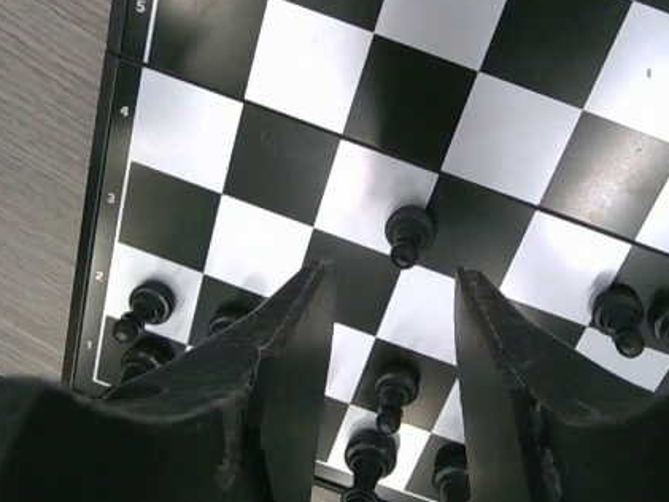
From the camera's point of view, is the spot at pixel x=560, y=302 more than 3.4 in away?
yep

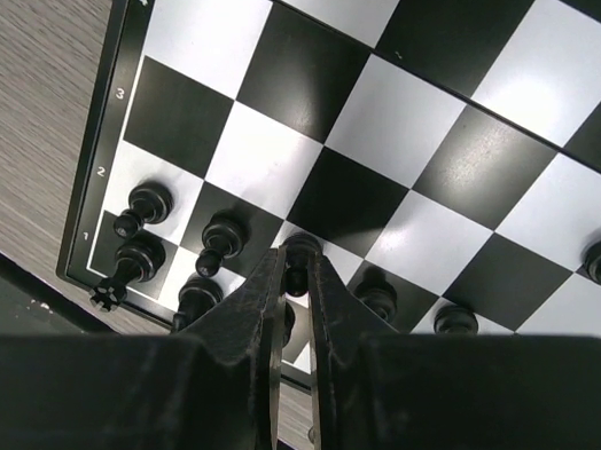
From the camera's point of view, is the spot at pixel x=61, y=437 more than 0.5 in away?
yep

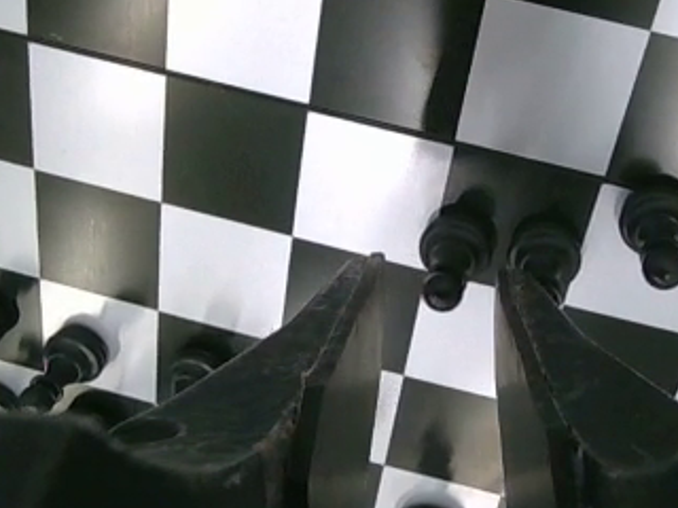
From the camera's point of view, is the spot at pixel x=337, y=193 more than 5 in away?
yep

